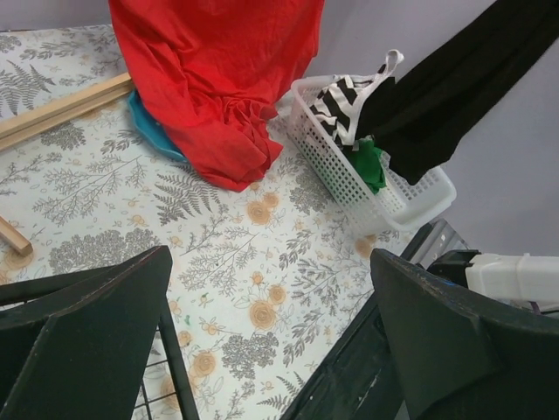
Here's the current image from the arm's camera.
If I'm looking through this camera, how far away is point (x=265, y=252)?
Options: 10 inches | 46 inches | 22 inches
22 inches
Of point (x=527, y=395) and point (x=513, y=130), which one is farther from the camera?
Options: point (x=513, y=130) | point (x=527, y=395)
point (x=513, y=130)
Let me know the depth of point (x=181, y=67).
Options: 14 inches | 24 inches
24 inches
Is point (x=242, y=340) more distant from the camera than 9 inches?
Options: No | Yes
Yes
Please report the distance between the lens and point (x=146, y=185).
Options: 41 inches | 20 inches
20 inches
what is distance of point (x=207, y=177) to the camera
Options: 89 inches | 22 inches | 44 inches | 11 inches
22 inches
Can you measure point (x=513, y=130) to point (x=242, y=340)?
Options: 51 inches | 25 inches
25 inches
